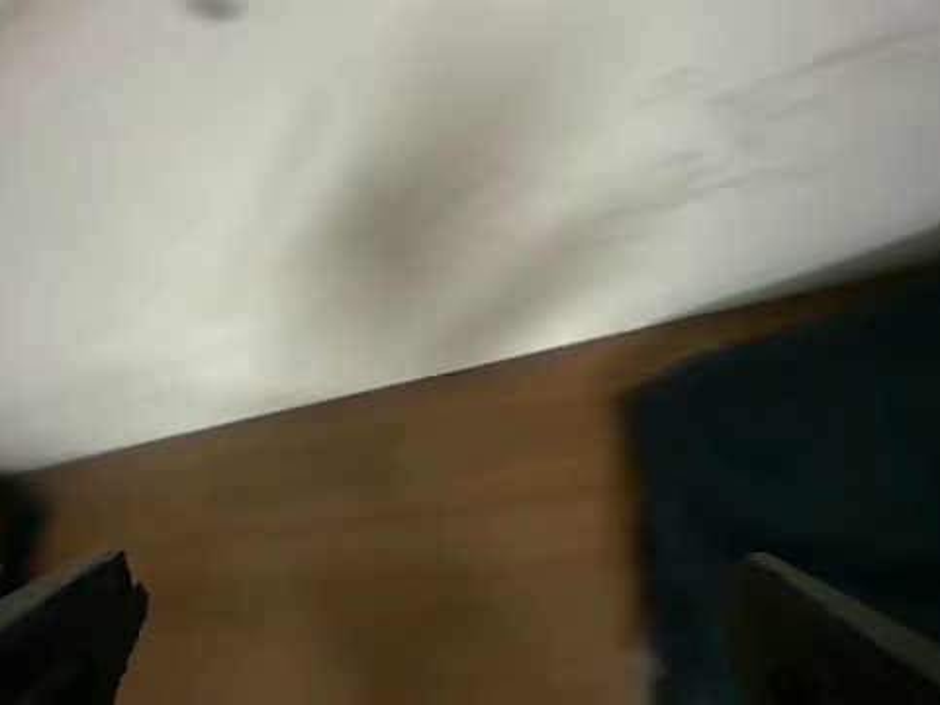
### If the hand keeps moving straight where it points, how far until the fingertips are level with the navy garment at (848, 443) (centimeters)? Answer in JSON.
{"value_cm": 17.7}

